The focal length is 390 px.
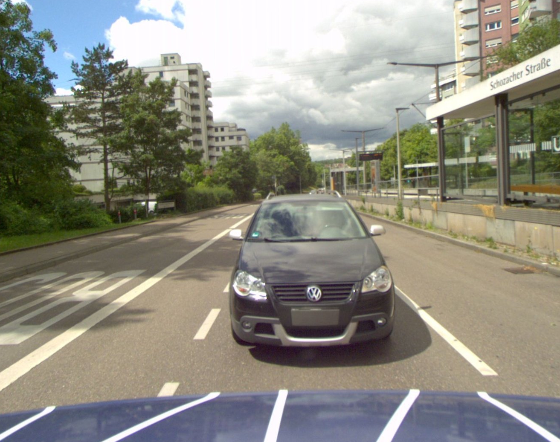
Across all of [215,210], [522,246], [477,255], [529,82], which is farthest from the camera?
[215,210]

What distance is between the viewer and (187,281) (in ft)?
24.9

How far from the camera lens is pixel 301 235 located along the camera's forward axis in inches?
245

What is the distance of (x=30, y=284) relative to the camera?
314 inches

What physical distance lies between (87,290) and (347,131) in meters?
51.4

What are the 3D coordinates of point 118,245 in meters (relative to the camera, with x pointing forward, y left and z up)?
(12.72, 5.25, -0.77)

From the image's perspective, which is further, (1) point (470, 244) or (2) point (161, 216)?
(2) point (161, 216)

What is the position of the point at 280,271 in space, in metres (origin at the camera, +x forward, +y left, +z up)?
(3.85, 0.00, -0.49)

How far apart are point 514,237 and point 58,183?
110 ft

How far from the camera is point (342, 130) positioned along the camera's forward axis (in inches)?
2154

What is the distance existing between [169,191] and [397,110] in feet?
64.2

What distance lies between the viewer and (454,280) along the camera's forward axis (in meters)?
6.86

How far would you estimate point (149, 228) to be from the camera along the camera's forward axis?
1876cm

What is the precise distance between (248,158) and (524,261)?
44.9 metres

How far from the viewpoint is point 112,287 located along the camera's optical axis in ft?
24.2

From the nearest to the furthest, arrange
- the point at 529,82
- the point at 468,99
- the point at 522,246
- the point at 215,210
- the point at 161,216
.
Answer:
the point at 529,82, the point at 522,246, the point at 468,99, the point at 161,216, the point at 215,210

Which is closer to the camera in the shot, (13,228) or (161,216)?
(13,228)

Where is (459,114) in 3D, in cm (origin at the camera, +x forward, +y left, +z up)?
(1066, -502, 300)

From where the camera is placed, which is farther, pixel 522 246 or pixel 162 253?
pixel 162 253

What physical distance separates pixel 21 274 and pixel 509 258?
1020 cm

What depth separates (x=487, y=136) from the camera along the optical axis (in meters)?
52.5

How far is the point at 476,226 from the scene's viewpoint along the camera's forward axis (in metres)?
10.0

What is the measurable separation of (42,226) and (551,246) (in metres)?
20.1
